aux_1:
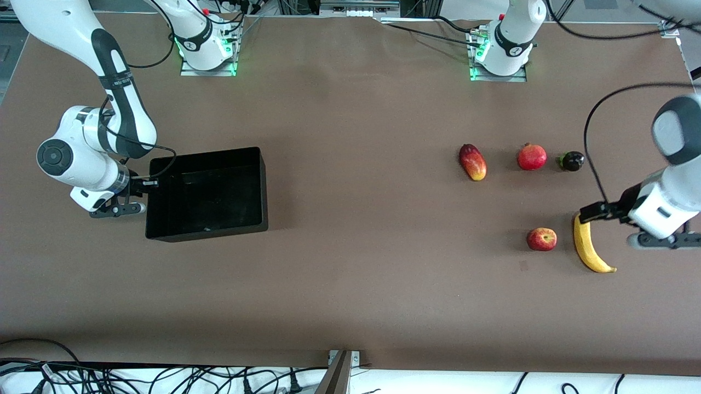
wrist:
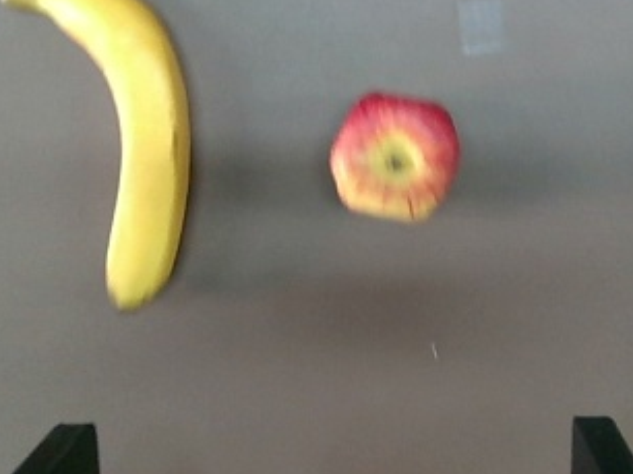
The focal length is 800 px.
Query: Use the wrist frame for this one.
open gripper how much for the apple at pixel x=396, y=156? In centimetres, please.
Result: About 6.6 centimetres.
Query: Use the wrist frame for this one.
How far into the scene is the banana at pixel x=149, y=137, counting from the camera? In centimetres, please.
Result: 42.1 centimetres, roughly.
